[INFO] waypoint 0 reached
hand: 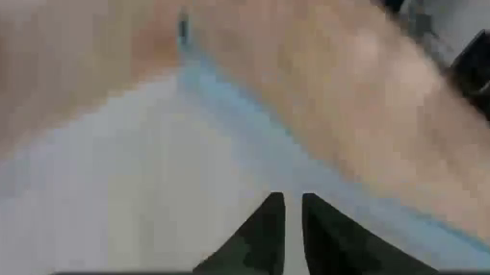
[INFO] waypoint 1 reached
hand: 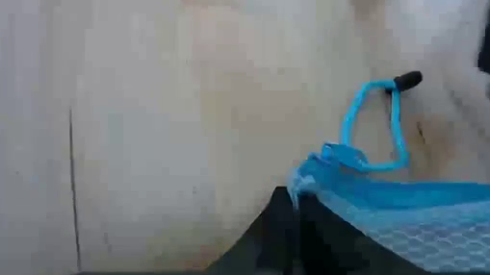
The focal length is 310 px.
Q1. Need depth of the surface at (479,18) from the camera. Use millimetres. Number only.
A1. 174

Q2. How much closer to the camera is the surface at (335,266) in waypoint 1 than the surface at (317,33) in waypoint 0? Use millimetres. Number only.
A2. 283

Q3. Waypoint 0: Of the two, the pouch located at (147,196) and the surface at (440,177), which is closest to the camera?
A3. pouch located at (147,196)

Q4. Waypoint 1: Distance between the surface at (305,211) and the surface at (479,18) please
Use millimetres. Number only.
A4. 172

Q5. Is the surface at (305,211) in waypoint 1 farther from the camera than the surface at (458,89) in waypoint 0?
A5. no

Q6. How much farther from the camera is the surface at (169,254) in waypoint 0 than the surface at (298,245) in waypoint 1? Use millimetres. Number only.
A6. 64

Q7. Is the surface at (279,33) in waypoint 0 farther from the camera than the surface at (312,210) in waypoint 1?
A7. yes

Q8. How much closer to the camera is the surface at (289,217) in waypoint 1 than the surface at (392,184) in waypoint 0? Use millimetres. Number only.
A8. 121

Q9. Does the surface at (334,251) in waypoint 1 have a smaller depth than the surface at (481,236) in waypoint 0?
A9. yes

